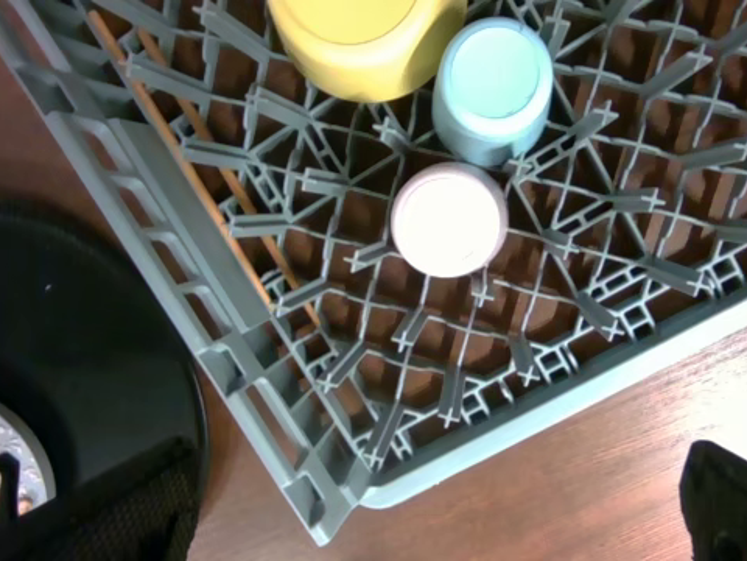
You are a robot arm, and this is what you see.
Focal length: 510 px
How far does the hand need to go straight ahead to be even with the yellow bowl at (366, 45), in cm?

22.4 centimeters

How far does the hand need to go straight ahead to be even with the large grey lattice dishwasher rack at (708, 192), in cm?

27.4 centimeters

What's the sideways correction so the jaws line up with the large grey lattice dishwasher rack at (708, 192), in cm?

right by 18.6 centimeters

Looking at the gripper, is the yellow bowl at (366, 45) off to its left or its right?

left

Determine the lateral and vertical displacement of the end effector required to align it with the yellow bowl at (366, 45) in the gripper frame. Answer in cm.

left by 4.0 centimeters, up by 7.3 centimeters

